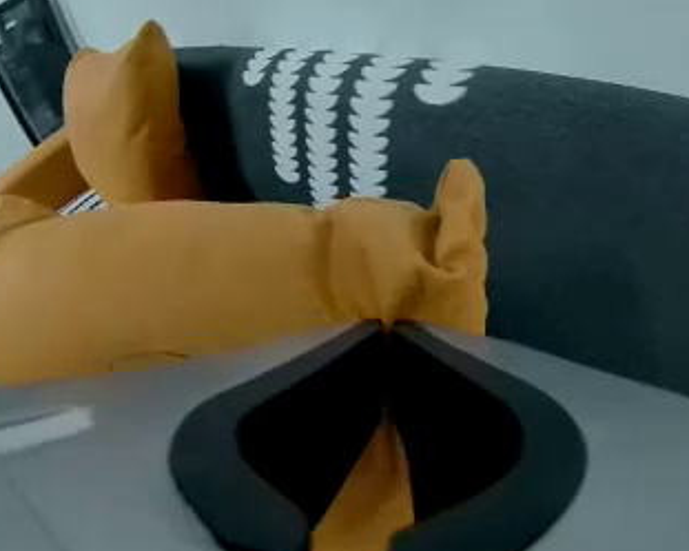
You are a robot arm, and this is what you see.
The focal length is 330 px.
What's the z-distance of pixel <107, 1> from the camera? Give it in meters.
It's about 0.611 m away.

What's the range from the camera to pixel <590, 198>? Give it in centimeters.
It's about 19.1 cm away.

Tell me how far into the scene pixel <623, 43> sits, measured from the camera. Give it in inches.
Around 5.6 in.

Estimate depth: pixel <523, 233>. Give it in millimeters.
It's about 236 mm away.

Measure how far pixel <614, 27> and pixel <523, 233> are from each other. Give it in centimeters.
approx 16.9 cm

